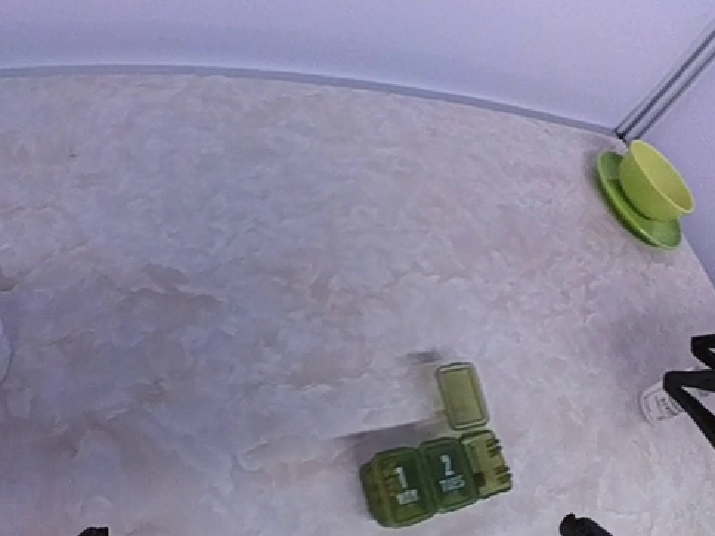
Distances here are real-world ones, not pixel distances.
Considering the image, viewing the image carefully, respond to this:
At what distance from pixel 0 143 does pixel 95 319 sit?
0.522 feet

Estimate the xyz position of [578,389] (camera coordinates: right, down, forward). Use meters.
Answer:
(0.174, 0.093, 0.378)

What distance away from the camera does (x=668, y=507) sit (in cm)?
34.8

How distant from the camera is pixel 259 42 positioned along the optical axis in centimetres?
44.8

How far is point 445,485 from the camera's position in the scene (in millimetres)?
262

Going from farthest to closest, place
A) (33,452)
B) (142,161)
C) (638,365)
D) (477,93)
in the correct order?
(477,93), (638,365), (142,161), (33,452)

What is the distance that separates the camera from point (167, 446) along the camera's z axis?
24.1 cm

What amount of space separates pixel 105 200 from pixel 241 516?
0.211 metres

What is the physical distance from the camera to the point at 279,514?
244 millimetres

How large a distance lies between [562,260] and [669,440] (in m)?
0.195

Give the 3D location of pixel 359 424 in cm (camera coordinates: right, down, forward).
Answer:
(0.2, 9.0, 29.1)

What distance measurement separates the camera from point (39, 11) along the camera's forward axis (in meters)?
0.332

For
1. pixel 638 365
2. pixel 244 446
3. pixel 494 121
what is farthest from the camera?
pixel 494 121

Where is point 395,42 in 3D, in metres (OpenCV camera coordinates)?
(0.040, -0.231, 0.499)

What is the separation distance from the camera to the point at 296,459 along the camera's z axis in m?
0.264

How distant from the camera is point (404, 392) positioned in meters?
0.315

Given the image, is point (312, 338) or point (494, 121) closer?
point (312, 338)

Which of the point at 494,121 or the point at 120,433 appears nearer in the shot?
the point at 120,433

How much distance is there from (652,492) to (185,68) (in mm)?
541

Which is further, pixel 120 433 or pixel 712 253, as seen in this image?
pixel 712 253

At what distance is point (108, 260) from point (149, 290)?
0.033 metres

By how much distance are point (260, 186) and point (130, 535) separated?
245mm

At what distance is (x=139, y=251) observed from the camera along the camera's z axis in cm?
29.7
